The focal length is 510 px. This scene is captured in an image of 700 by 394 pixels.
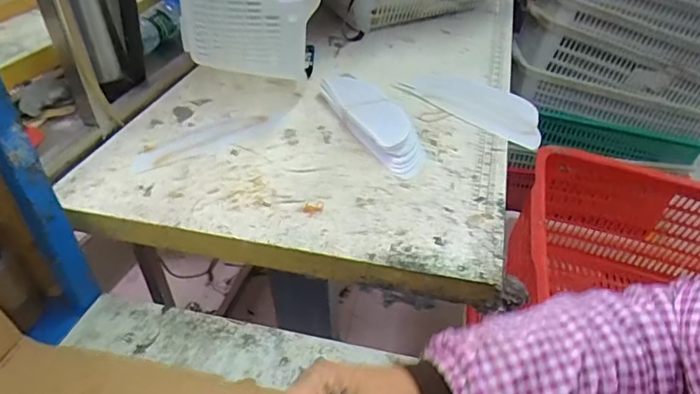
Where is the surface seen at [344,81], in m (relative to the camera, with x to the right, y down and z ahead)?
(-0.009, -0.182, 0.805)

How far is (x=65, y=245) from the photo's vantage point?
1.735ft

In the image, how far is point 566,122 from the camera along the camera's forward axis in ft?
4.593

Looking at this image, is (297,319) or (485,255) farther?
(297,319)

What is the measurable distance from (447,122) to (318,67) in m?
0.314

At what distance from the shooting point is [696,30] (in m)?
1.098

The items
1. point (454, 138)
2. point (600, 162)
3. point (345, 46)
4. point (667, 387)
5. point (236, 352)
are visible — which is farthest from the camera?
point (345, 46)

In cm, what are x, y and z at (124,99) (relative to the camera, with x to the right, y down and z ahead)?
(-34.7, -15.0, 79.2)

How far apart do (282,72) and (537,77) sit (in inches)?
32.38

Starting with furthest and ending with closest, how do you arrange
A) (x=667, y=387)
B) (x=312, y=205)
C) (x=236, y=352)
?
(x=312, y=205) → (x=236, y=352) → (x=667, y=387)

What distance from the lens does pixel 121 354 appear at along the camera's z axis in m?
0.522

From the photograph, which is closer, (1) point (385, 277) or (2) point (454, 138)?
(1) point (385, 277)

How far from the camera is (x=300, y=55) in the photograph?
31.67 inches

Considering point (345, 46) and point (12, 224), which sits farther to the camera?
point (345, 46)

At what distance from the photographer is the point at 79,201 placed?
612 mm

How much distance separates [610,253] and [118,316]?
945 mm

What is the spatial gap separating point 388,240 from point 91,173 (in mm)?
391

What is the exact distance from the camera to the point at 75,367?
50.5cm

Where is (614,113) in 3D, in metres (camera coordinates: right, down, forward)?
(0.704, -0.222, 1.351)

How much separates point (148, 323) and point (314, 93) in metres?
0.432

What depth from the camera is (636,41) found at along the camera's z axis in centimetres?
119.8

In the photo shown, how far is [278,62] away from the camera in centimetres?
80.1

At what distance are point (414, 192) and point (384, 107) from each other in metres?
0.168
